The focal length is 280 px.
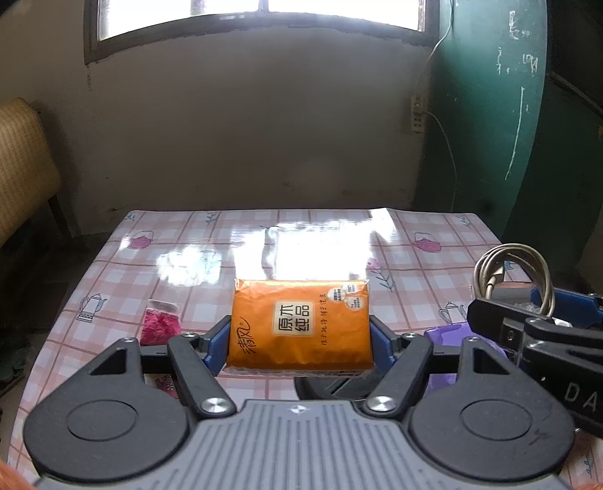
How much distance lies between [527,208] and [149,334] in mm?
986

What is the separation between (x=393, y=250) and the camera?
50.3 centimetres

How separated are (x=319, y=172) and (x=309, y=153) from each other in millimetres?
99

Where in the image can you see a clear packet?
(161, 321)

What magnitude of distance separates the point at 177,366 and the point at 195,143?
108.8 centimetres

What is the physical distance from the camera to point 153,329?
284mm

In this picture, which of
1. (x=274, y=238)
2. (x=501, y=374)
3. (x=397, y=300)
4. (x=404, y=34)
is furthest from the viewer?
(x=404, y=34)

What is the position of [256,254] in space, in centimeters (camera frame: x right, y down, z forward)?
(-7.8, -0.6, 48.7)

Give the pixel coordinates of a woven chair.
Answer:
(23, 166)

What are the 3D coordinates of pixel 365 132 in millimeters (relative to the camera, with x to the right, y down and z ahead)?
(266, -513, 1056)

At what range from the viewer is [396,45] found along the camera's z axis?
832 mm

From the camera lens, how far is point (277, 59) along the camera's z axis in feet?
2.741

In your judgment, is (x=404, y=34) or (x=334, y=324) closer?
(x=334, y=324)

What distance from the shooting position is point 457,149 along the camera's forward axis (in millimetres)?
883

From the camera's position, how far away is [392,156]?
1138mm

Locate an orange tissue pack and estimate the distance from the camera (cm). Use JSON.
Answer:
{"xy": [300, 325], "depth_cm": 12.7}

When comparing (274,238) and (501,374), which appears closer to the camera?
(501,374)

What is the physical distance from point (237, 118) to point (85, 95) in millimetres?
671

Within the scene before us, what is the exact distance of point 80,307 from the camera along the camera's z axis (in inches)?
14.13

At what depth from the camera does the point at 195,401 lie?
6.1 cm

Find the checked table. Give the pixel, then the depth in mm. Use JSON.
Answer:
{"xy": [264, 241], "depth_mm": 516}
